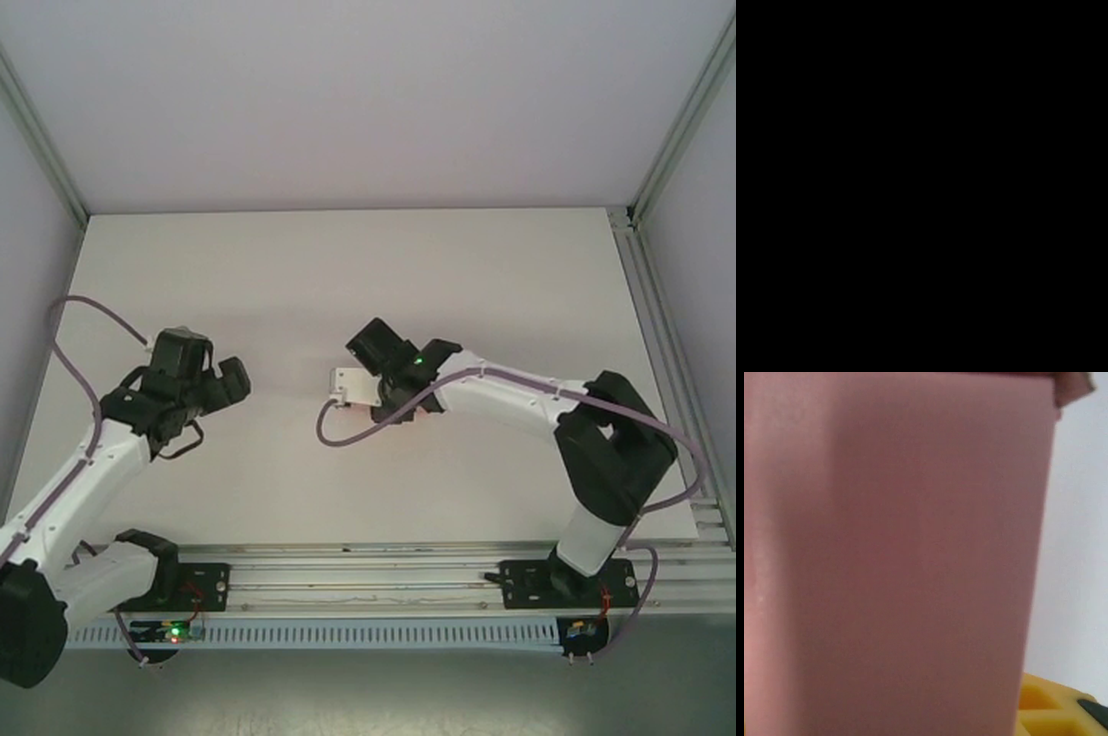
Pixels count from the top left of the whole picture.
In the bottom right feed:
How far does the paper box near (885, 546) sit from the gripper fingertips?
About 0.060 m

